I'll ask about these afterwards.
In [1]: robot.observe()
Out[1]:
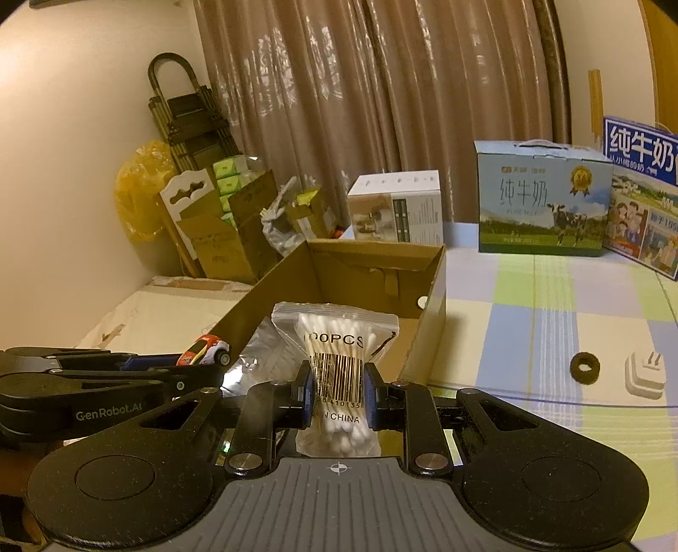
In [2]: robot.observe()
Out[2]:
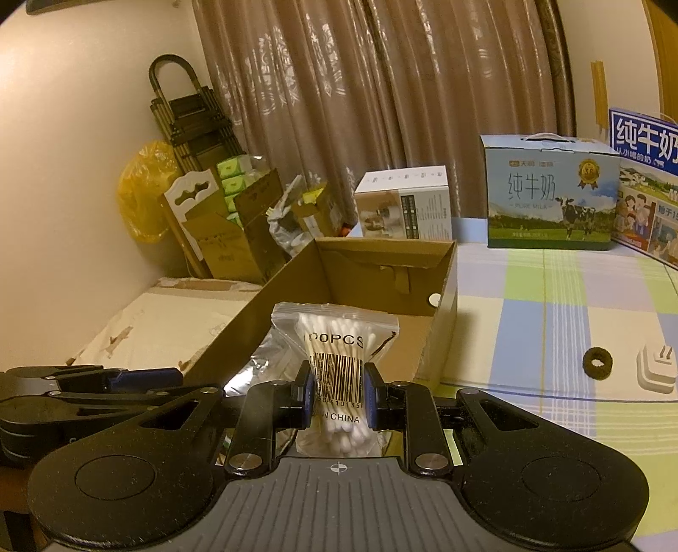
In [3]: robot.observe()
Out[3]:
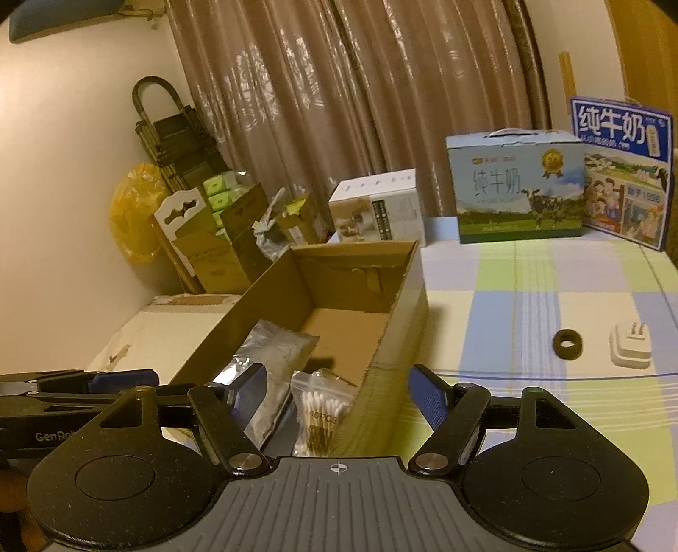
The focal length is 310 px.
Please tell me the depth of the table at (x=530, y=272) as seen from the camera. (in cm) 48.3 cm.
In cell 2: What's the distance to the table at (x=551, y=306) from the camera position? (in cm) 41.1 cm.
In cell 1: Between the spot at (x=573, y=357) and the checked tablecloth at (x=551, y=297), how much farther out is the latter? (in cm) 11.0 cm.
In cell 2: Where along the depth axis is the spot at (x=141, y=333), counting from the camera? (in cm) 116.1 cm.
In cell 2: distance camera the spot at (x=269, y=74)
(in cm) 139.4 cm.
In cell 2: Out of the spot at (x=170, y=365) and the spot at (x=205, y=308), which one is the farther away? The spot at (x=205, y=308).
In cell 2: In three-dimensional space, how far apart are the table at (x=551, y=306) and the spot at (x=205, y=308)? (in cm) 115.9 cm.
